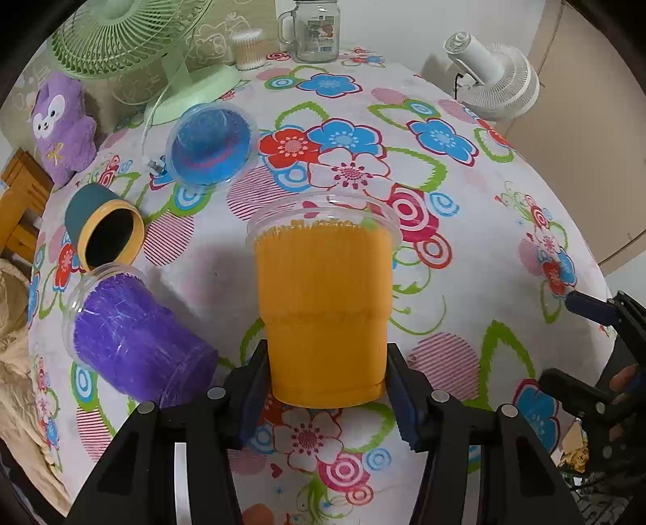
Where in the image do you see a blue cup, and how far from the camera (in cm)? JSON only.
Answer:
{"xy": [209, 148], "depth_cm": 20.2}

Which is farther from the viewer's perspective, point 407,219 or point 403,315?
point 407,219

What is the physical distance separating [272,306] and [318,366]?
2.9 cm

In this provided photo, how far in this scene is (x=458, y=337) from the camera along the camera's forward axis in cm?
14.5

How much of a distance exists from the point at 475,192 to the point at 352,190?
0.118 metres

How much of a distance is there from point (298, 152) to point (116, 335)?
200 millimetres

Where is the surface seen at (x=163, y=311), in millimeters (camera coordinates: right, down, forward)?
(-88, 16, 114)

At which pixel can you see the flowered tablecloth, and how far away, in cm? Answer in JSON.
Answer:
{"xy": [464, 242], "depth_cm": 17.0}

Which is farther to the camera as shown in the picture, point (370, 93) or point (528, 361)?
point (370, 93)

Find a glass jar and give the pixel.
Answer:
(317, 28)

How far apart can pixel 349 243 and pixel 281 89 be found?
302mm

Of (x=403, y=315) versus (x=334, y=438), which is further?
(x=403, y=315)

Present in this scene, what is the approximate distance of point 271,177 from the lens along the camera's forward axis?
0.192 m

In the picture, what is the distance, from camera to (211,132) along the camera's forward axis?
0.627 ft

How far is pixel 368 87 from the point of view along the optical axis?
0.257 meters

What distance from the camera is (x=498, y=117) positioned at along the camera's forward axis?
0.434m

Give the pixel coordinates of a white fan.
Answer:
(496, 76)

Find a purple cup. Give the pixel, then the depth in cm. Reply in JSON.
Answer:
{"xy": [133, 335], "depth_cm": 9.0}

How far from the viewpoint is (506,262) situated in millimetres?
164

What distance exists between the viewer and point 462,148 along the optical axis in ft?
0.697

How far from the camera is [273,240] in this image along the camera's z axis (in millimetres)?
92

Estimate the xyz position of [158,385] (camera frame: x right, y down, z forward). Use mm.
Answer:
(-77, 47, 88)

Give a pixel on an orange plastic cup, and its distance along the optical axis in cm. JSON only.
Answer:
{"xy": [324, 307], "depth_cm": 8.8}
